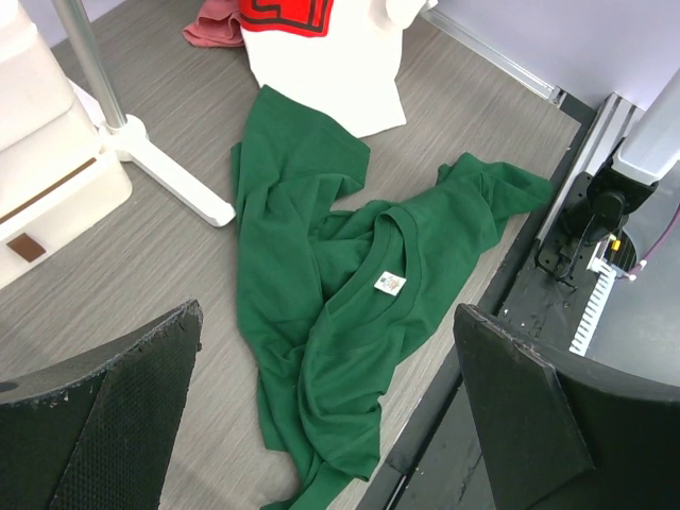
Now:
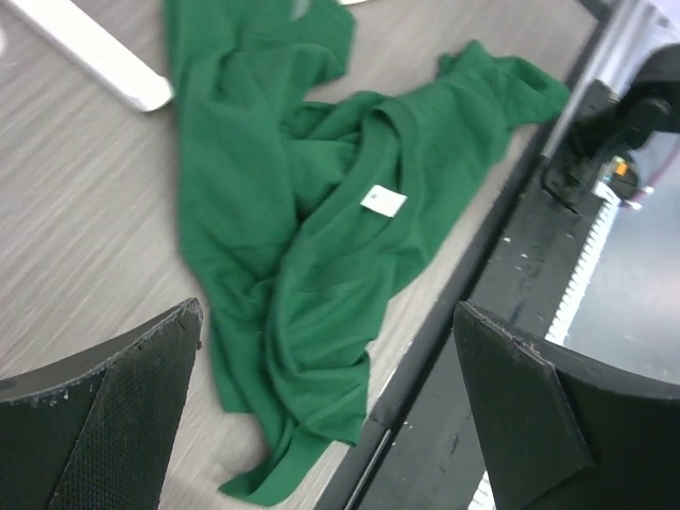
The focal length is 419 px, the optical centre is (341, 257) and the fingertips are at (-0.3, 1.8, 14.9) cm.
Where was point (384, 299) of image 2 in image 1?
[393, 360]
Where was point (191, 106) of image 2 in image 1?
[246, 223]
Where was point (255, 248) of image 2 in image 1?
[291, 322]
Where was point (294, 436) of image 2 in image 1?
[320, 470]
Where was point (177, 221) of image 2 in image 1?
[237, 304]
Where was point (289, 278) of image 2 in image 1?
[315, 343]
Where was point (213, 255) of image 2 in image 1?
[261, 328]
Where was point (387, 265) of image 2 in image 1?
[395, 333]
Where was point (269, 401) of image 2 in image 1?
[300, 440]
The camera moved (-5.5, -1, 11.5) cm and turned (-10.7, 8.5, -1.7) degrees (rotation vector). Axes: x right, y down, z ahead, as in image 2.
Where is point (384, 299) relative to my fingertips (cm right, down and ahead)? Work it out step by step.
Match in image 1: (393, 360)
Lens distortion: small
Without the rotation = (393, 360) rotated by (10.7, -8.5, 1.7) degrees = (328, 280)
Disparity in x = 328 − 384 = -56 px
Pixels from centre = 328 − 341 = -13 px
Depth = (focal length × move right − pixels from centre × move ahead) ÷ disparity = (419 × (-5.5) − (-13) × 11.5) ÷ (-56) = (-2304.5 − (-149.5)) ÷ (-56) = -2155 ÷ (-56) = 38.5 cm
Right of the camera = (x − centre x) × depth ÷ focal length = (384 − 341) × 38.5 ÷ 419 = 4.0 cm
Down from the camera = (y − centre y) × depth ÷ focal length = (299 − 257) × 38.5 ÷ 419 = 3.9 cm
Offset = (right, down, depth) − fingertips = (4.0, 3.9, 38.5) − (-0.3, 1.8, 14.9) = (4.3, 2.1, 23.6) cm
Is that point where the fingertips would close? no
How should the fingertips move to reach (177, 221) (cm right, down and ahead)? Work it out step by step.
Match in image 1: (237, 304)
Lens distortion: small
Without the rotation = (237, 304) rotated by (10.7, -8.5, 1.7) degrees = (168, 222)
Disparity in x = 168 − 177 = -9 px, too small to triangulate
Depth by eye ≈ 35.2 cm
Right of the camera = (x − centre x) × depth ÷ focal length = (177 − 341) × 35.2 ÷ 419 = -13.8 cm
Down from the camera = (y − centre y) × depth ÷ focal length = (221 − 257) × 35.2 ÷ 419 = -3.0 cm
Offset = (right, down, depth) − fingertips = (-13.8, -3.0, 35.2) − (-0.3, 1.8, 14.9) = (-13.5, -4.8, 20.3) cm
Is that point where the fingertips would close? no
